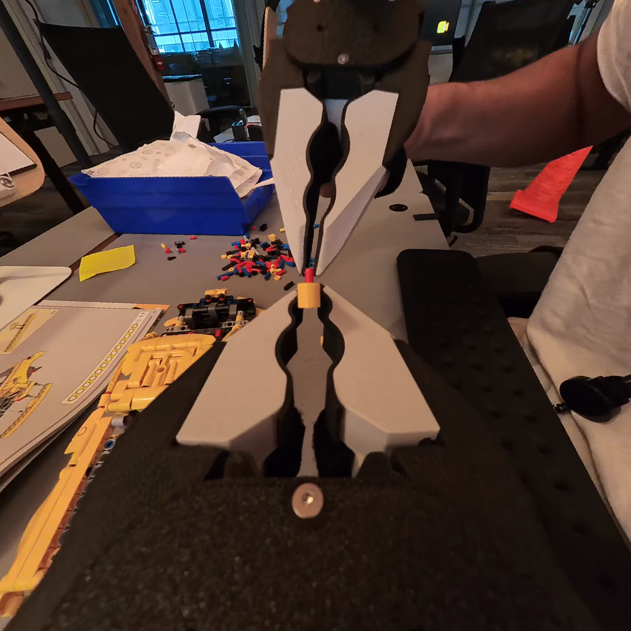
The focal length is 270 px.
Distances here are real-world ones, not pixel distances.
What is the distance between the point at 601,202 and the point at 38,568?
1.377ft

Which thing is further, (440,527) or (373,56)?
(373,56)

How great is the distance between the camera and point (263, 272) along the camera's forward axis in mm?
382

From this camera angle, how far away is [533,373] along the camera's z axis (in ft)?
0.731

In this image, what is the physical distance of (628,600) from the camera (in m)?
0.132

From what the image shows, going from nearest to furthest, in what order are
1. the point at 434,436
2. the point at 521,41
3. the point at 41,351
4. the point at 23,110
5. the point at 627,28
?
the point at 434,436 < the point at 627,28 < the point at 41,351 < the point at 521,41 < the point at 23,110

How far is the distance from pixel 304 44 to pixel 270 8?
138.3 centimetres

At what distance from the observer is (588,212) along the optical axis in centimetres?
21.3

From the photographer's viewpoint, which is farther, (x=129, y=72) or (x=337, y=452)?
(x=129, y=72)

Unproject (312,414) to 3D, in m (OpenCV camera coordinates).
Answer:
(-0.002, 0.085, 0.231)

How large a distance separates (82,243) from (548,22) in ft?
4.308

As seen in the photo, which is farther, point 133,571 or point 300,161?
point 300,161

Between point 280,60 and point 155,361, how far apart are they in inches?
8.20

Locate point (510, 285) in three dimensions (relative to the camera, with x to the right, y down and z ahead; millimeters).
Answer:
(261, -39, 358)

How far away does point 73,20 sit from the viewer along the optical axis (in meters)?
3.622

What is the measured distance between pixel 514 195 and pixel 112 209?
2.415 metres

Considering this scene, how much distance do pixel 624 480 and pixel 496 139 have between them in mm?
297

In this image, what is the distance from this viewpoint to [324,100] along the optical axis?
16.1 cm

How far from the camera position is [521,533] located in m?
0.049

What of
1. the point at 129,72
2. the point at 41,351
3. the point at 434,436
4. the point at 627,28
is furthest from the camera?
the point at 129,72

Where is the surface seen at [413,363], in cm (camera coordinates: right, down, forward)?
(3.1, 1.6, 8.6)

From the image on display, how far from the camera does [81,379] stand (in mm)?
267

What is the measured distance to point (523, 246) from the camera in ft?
5.240
